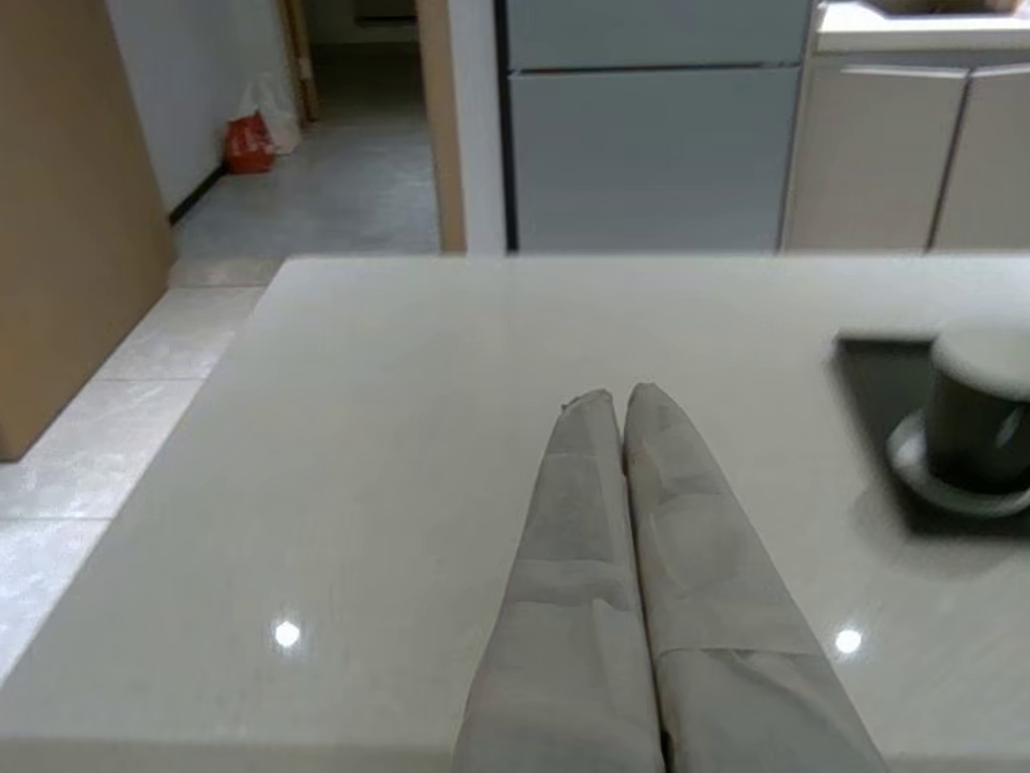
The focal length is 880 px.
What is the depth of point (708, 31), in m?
1.775
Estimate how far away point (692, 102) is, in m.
1.853
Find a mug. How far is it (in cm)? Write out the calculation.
Position in the image: (1015, 379)
Endpoints: (1001, 493), (1019, 329)
Size in the image = √((1019 − 1001)² + (493 − 329)²) = 165 px
Real size ≈ 10.2 cm
Distance from the camera = focal length × real size / size in the image = 880 × 10.2 / 165 = 54.4 cm
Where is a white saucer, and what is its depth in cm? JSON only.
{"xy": [907, 450], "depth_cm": 59.0}
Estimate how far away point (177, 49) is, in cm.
326.0
